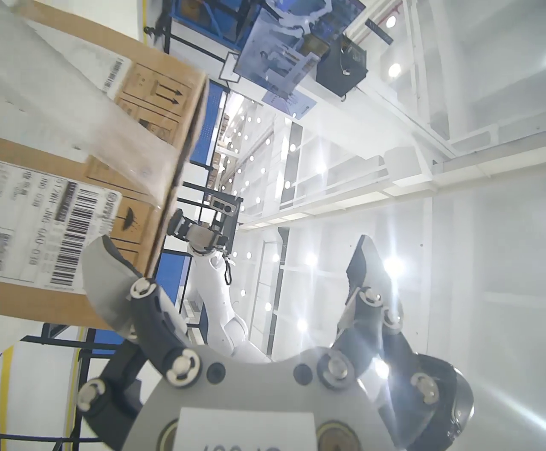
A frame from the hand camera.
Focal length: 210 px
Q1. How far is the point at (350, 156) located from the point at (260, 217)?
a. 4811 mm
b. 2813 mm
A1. b

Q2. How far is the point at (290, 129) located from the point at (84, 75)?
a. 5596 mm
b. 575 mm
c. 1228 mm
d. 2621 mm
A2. a

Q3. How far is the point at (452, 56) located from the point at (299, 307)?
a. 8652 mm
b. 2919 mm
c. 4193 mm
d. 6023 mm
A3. d

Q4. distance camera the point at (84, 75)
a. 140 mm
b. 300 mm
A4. a

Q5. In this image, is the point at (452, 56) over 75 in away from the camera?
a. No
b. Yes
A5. b

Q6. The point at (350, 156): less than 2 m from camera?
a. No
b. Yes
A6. a

